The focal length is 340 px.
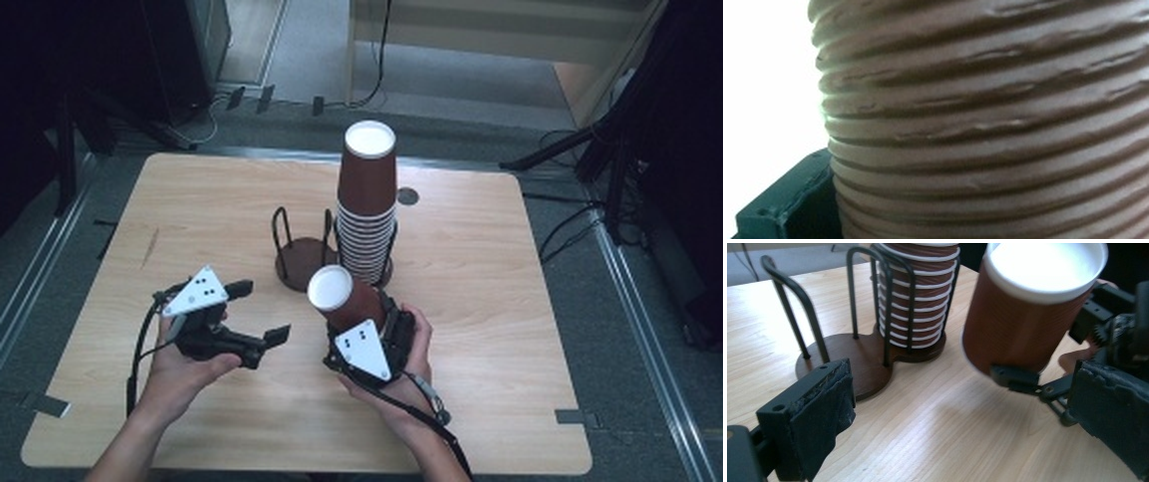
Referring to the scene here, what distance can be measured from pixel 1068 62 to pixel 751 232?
6.3 cm

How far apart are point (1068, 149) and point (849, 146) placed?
36 mm

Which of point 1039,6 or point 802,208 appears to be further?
point 802,208

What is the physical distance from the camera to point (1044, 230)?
50mm

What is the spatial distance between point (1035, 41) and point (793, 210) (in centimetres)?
5.4

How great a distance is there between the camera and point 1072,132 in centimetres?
4.7

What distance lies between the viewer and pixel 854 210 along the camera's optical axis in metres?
0.062

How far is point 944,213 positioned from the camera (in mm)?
52

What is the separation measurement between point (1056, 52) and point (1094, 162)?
18 mm

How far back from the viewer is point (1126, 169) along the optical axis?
5.0 centimetres

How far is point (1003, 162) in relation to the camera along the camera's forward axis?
0.157 ft

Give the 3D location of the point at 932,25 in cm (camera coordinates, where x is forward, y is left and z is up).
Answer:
(4.6, 0.1, 1.2)

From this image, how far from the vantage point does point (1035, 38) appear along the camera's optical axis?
0.144 feet

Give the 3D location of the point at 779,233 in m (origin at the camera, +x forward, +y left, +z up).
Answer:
(0.064, 0.029, -0.021)

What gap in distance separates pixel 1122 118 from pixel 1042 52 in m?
0.016

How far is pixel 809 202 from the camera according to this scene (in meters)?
0.071

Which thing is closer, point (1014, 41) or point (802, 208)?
point (1014, 41)

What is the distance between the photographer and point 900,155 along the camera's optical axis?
0.172ft

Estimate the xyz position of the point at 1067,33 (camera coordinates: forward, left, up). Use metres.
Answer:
(0.044, -0.017, 0.011)

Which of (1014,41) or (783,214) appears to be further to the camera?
(783,214)
